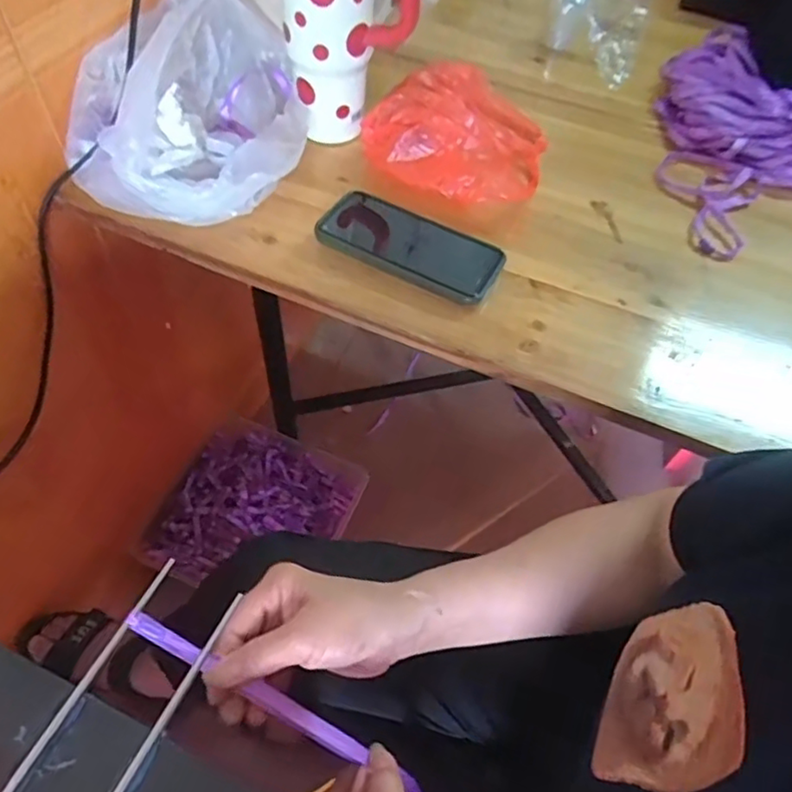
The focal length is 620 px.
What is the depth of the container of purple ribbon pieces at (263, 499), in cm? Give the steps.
Edges: (272, 430), (194, 585)
True size ≈ 29.7 cm
Size in the image = √((272 - 194)² + (585 - 430)²) = 174 px
Distance from the camera = focal length × true size / size in the image = 620 × 29.7 / 174 = 105.8 cm
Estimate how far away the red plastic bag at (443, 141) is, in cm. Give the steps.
Edges: (361, 136), (545, 137)
True size ≈ 18.8 cm
Size in the image = √((545 - 361)² + (137 - 136)²) = 184 px
Distance from the camera = focal length × true size / size in the image = 620 × 18.8 / 184 = 63.3 cm
